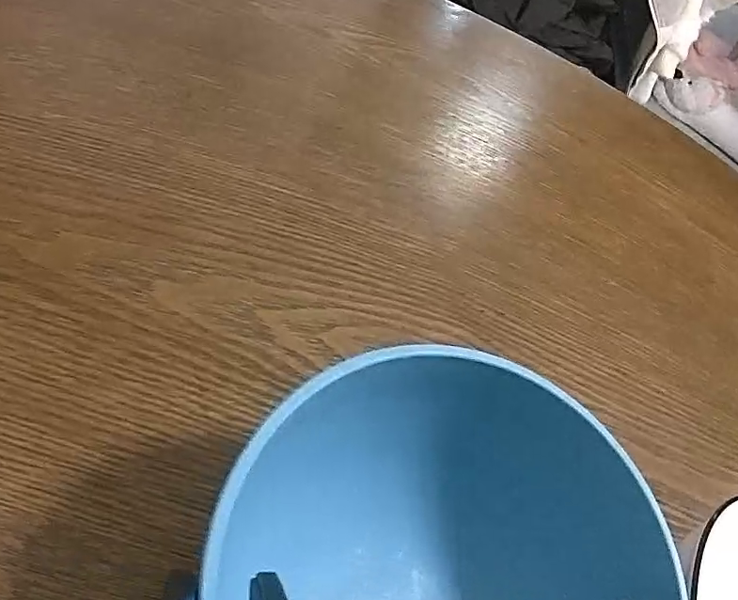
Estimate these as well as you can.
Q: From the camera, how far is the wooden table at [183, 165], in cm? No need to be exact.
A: 31 centimeters.
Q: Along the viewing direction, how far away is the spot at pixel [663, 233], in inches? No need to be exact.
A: 18 inches.
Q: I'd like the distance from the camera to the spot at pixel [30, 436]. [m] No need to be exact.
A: 0.21 meters.
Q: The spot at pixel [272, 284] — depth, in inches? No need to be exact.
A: 11 inches.
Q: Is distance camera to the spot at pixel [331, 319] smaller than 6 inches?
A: No.
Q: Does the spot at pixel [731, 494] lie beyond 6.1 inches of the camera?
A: Yes.
